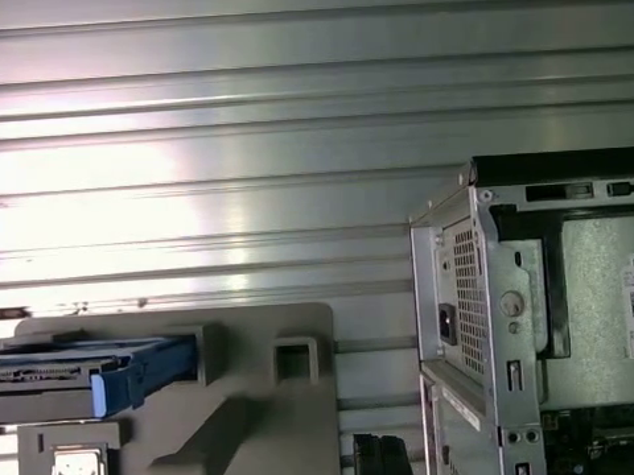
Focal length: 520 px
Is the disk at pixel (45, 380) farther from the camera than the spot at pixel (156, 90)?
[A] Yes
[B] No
[B] No
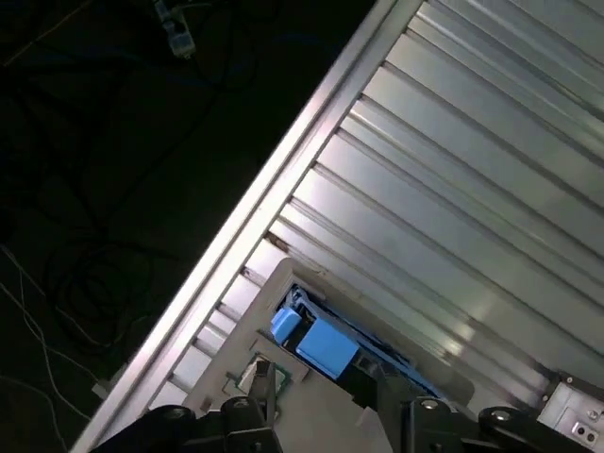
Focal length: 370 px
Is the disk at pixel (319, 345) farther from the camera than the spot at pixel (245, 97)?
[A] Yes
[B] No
[B] No
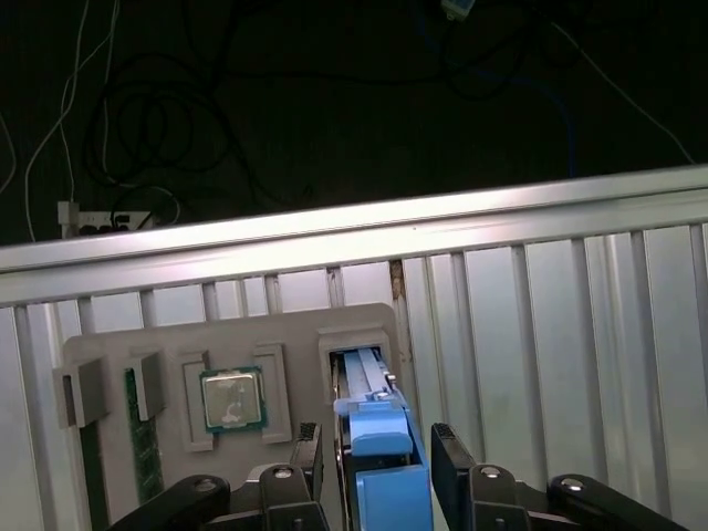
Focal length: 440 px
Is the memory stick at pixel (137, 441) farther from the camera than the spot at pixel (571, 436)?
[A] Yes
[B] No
[B] No
